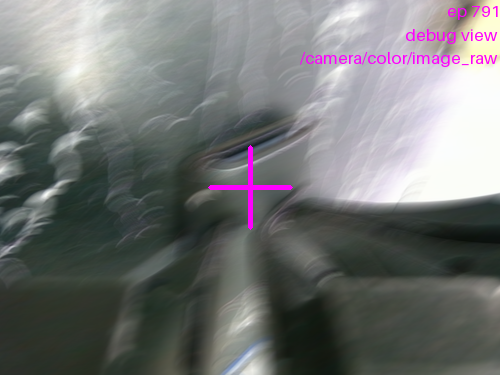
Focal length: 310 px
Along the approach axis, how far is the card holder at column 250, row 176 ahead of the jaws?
0.9 cm
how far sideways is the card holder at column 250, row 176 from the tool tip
right: 0.4 cm
